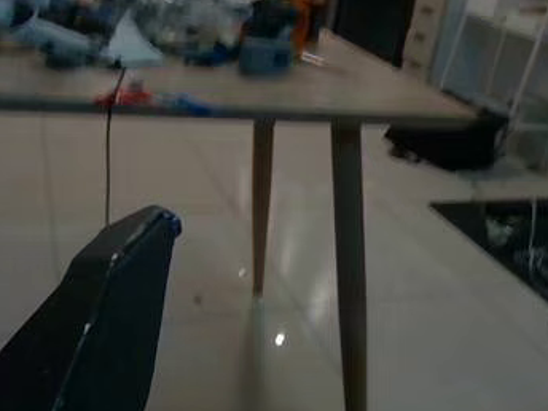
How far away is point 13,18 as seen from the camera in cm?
91.1

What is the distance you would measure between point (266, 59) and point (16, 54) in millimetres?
328

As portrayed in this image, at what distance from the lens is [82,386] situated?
74 mm

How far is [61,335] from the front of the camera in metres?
0.077

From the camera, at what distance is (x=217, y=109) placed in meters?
0.758

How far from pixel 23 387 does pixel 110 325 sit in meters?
0.012

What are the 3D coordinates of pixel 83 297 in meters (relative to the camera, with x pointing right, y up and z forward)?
(-0.023, -0.011, 0.082)

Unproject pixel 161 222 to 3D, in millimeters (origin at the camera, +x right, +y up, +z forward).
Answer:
(-16, -2, 99)

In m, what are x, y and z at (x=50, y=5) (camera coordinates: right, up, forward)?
(-0.323, 0.291, 0.946)

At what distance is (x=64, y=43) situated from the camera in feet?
2.853

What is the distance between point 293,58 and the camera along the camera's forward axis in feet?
3.438

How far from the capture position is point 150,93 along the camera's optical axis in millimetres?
772

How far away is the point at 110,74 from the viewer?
82.3cm

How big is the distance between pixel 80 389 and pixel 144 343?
20mm

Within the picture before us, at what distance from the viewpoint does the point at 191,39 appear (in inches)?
37.37

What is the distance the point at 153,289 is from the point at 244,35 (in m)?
0.919
